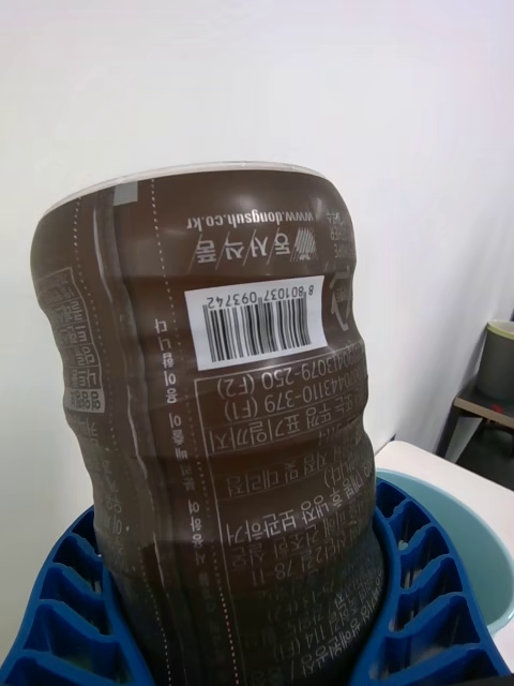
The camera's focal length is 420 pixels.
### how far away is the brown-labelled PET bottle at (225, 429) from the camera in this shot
6.4 centimetres

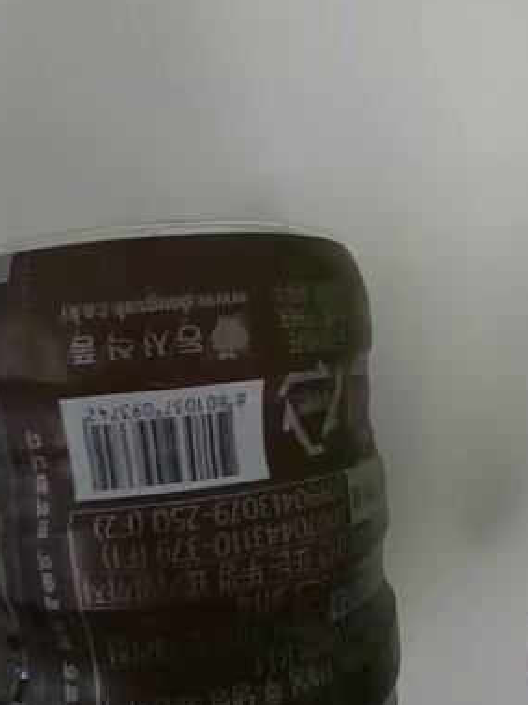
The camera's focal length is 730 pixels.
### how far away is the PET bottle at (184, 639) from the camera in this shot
8.6 centimetres

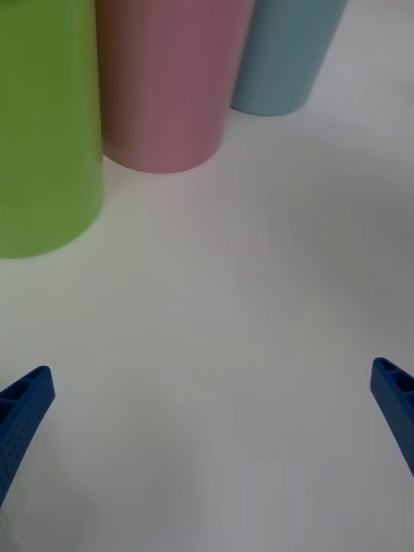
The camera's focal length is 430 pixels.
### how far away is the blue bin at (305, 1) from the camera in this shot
39.6 centimetres

